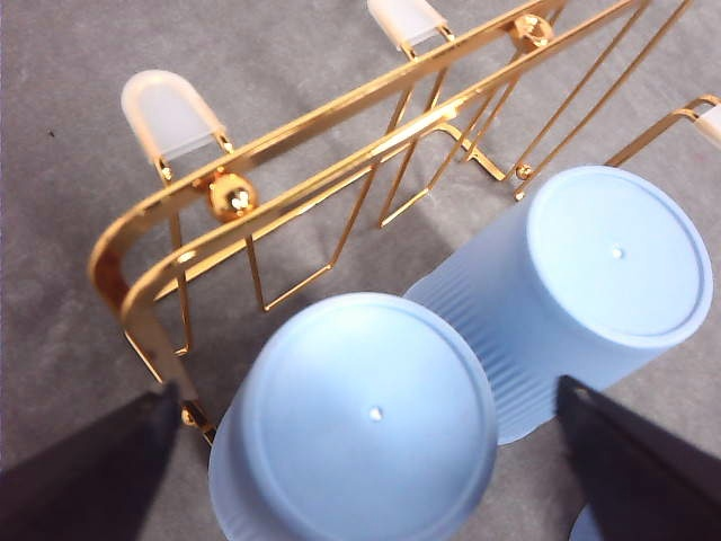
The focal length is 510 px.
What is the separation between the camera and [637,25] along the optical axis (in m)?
0.435

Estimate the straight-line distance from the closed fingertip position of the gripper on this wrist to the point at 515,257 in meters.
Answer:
0.055

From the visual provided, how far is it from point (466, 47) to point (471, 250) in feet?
0.220

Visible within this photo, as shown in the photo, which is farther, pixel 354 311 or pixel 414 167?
pixel 414 167

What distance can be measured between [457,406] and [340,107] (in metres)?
0.070

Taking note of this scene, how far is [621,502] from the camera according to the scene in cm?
9.5

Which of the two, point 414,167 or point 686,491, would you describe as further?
point 414,167

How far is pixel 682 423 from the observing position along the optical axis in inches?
11.70

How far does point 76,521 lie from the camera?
8.6cm

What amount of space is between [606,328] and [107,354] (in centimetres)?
21.8

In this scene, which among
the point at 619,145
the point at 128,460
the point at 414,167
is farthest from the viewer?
the point at 619,145

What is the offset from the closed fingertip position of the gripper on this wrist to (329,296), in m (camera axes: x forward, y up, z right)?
(0.155, 0.015, -0.023)

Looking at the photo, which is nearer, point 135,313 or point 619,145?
point 135,313

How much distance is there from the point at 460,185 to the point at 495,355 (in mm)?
186

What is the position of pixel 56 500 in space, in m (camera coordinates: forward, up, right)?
(0.081, -0.037, -0.050)

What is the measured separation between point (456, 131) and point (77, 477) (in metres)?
0.306

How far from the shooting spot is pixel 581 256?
0.140 m

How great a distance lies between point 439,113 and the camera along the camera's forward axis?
0.356 ft

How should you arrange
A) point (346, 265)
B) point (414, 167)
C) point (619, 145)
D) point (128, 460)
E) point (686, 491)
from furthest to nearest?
1. point (619, 145)
2. point (414, 167)
3. point (346, 265)
4. point (128, 460)
5. point (686, 491)

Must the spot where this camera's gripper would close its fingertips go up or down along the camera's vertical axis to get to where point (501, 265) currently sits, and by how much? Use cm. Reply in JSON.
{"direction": "up", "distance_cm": 3.1}

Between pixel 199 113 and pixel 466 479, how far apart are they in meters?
0.101

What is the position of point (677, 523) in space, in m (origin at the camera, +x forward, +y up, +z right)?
(0.080, -0.040, 0.048)

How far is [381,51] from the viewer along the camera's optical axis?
0.357m

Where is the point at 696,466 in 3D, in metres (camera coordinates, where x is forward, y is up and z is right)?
(0.081, -0.031, 0.052)

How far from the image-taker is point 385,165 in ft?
1.050

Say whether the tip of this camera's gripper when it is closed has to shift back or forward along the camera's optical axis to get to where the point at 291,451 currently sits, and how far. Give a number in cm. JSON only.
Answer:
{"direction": "back", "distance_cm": 2.0}

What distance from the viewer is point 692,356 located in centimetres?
31.7
